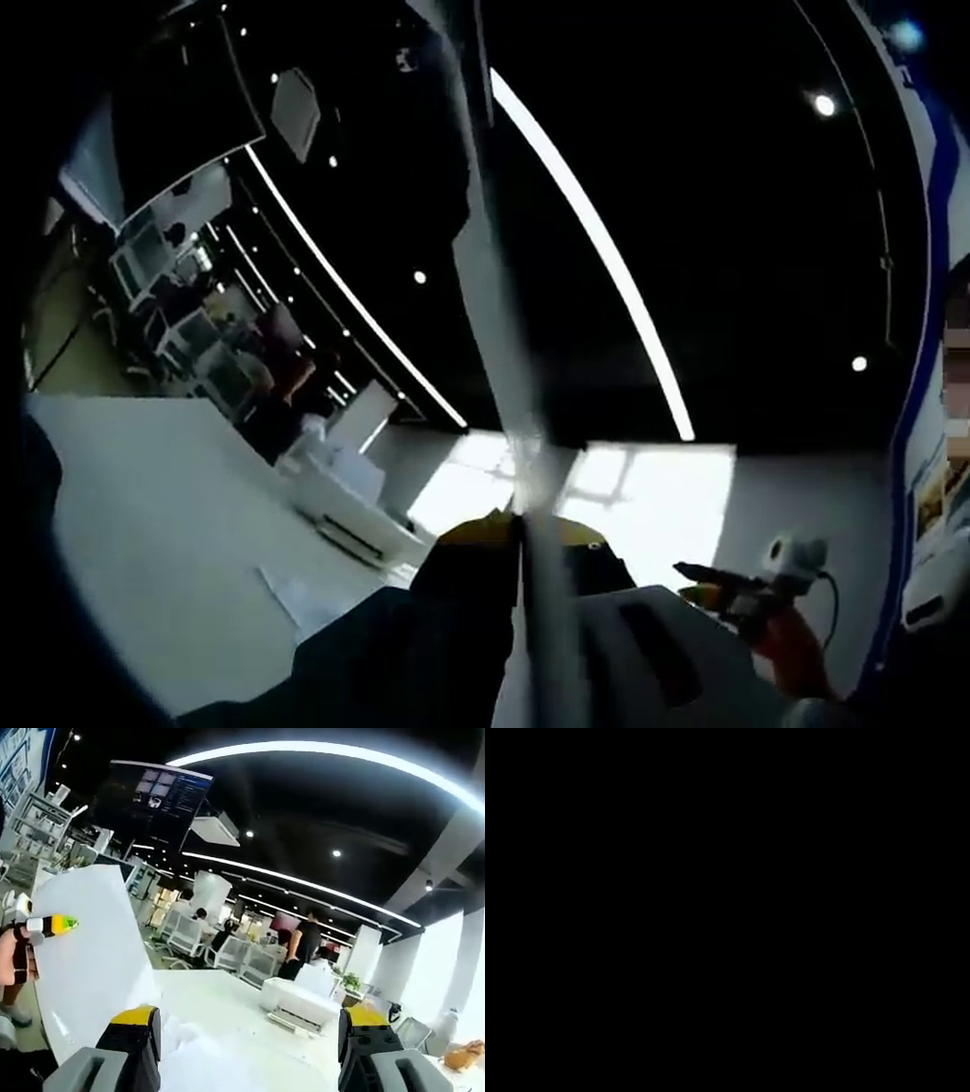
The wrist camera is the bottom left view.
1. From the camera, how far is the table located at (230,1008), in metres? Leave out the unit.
0.74
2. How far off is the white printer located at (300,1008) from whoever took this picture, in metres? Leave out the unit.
0.80
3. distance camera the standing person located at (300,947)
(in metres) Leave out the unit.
2.28
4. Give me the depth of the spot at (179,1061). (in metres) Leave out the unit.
0.32
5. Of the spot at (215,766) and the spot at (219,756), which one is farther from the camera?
spot at (215,766)
